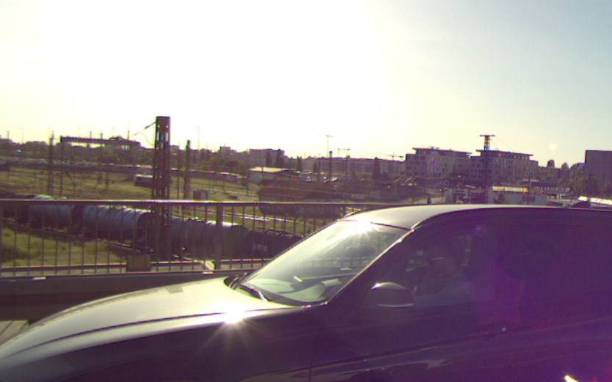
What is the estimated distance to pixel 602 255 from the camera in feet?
13.9

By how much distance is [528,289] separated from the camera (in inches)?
144

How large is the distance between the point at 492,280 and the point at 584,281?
2.43 ft

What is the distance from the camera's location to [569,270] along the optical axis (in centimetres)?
419

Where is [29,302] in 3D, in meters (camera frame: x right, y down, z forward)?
(-2.05, 0.83, 6.15)

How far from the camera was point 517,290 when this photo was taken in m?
3.69

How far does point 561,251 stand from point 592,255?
21cm

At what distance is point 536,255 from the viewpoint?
13.9 feet

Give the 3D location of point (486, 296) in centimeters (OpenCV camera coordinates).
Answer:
(95, 53, 367)

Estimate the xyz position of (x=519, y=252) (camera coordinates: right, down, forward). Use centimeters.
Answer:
(117, 32, 381)

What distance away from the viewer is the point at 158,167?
26763 millimetres

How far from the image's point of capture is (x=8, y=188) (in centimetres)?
884

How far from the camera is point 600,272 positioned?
4.15 m

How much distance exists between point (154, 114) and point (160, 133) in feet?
2.04

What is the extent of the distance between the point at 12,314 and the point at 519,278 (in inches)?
206

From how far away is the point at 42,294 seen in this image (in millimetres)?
6165

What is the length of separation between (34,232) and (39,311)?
82013mm
